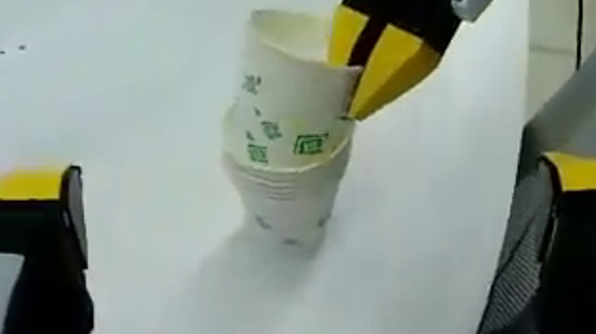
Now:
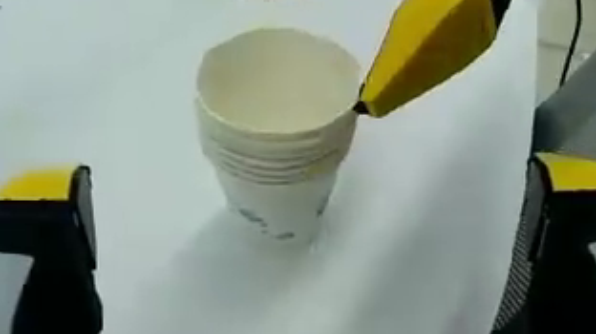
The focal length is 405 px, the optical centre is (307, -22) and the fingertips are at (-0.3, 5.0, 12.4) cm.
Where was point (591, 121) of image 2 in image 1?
[573, 133]
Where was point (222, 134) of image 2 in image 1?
[238, 156]
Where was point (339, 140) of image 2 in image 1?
[339, 155]
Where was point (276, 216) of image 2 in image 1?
[282, 224]
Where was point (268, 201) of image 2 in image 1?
[275, 211]
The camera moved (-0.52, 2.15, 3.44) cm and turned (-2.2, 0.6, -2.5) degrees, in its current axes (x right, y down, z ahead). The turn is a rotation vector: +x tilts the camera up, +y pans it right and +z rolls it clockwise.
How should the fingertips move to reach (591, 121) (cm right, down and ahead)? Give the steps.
Match in image 1: (573, 133)
Lens distortion: too large to triangulate
Estimated depth ≈ 25.0 cm
Right of the camera ≈ 22.7 cm
Down from the camera ≈ 11.5 cm
From the fingertips = (right, down, depth) − fingertips = (22.7, 11.5, 25.0) − (-0.3, 5.0, 12.4) = (23.0, 6.5, 12.6) cm
Would closing now pinch that exact spot? no
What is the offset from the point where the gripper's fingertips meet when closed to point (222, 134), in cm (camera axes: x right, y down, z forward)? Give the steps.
Match in image 1: (238, 156)
Lens distortion: too large to triangulate
Estimated depth ≈ 15.0 cm
Right of the camera ≈ -3.4 cm
Down from the camera ≈ 6.2 cm
From the fingertips = (right, down, depth) − fingertips = (-3.4, 6.2, 15.0) − (-0.3, 5.0, 12.4) = (-3.1, 1.2, 2.6) cm
Would closing now pinch that exact spot? no
